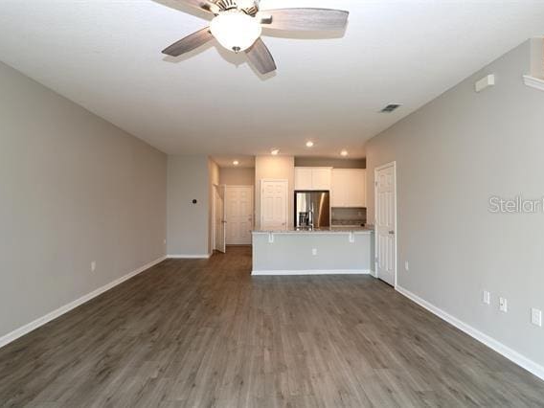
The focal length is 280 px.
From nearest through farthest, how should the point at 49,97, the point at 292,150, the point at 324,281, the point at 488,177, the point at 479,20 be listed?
the point at 479,20, the point at 488,177, the point at 49,97, the point at 324,281, the point at 292,150

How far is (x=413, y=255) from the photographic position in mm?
4001

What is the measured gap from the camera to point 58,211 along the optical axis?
339cm

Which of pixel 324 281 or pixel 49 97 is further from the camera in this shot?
pixel 324 281

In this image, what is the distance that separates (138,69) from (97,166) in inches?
79.1

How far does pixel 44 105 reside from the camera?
10.4 ft

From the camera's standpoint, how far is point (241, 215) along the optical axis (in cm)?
955

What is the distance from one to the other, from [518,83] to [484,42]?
46cm

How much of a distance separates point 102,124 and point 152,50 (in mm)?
2376

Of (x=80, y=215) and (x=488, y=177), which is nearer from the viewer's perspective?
(x=488, y=177)

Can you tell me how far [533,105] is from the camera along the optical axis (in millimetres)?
2255

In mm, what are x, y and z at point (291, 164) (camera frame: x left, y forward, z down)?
(-507, 7342, -1024)

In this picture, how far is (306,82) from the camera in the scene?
3073 mm

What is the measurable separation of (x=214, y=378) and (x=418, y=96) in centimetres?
369

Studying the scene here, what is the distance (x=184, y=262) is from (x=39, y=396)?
4.62 m

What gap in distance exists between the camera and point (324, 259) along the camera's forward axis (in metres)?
5.59

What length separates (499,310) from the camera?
8.42ft

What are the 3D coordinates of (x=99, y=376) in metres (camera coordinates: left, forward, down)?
(1.34, 2.21, 1.34)

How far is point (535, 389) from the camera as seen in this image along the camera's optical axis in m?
2.05

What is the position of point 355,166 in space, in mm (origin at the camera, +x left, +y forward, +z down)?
(-2389, 8102, -1077)

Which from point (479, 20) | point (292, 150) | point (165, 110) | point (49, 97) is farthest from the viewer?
point (292, 150)

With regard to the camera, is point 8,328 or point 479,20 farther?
point 8,328

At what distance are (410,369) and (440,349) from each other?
0.54 meters
